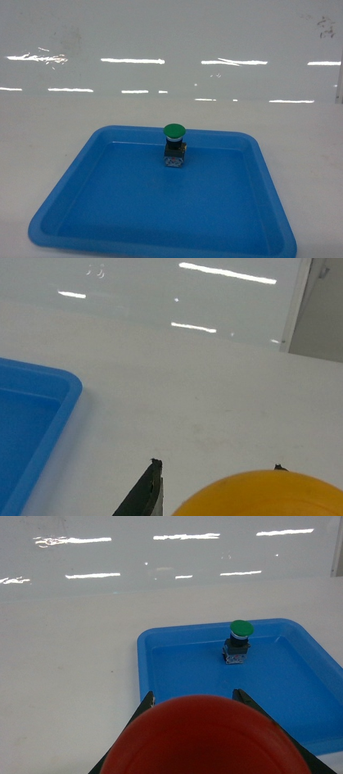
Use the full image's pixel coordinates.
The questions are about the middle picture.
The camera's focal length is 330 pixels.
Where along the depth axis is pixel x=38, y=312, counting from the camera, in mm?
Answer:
589 mm
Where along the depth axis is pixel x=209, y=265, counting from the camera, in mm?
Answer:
605 mm
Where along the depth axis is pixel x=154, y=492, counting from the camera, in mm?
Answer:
84 mm
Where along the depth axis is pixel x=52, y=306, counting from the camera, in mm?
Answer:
614 mm
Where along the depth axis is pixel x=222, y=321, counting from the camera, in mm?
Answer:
628 mm
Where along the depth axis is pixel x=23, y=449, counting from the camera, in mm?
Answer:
339 mm
